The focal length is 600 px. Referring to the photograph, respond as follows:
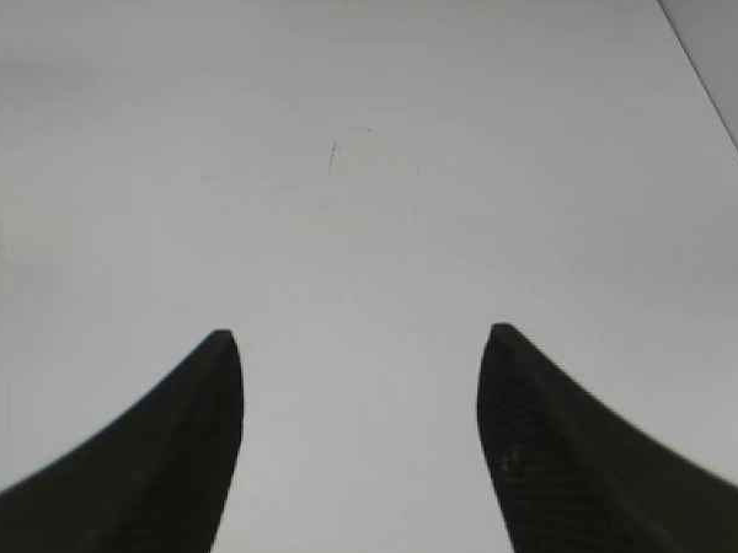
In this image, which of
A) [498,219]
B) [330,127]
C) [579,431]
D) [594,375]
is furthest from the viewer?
[330,127]

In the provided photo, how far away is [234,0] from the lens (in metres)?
0.585

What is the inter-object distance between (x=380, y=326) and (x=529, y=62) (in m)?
0.302

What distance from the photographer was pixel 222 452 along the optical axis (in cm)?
10.4

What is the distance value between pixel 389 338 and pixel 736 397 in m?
0.198

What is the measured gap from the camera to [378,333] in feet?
1.213

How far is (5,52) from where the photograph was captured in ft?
1.754

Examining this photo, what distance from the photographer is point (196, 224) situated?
1.377 ft

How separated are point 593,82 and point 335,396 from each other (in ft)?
1.165

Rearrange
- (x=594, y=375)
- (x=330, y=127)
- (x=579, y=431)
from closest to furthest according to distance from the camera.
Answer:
(x=579, y=431) → (x=594, y=375) → (x=330, y=127)

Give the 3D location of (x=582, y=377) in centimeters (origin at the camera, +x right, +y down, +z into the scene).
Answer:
(12.3, 5.8, 35.3)

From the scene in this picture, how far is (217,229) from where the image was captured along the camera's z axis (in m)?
0.418

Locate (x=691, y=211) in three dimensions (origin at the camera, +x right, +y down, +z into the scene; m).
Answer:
(0.227, -0.046, 0.427)

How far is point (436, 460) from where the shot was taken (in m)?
0.326

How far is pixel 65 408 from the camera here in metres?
0.343

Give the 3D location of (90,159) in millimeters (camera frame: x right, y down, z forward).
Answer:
(-211, -89, 457)

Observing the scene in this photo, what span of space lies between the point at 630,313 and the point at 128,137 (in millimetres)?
386

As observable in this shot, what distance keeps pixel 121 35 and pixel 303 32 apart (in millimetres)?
166

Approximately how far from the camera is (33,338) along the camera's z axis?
0.368 metres

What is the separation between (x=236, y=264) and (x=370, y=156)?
0.446 ft

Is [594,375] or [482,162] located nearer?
[594,375]

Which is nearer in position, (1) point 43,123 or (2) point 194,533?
(2) point 194,533

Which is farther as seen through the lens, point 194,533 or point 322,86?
point 322,86
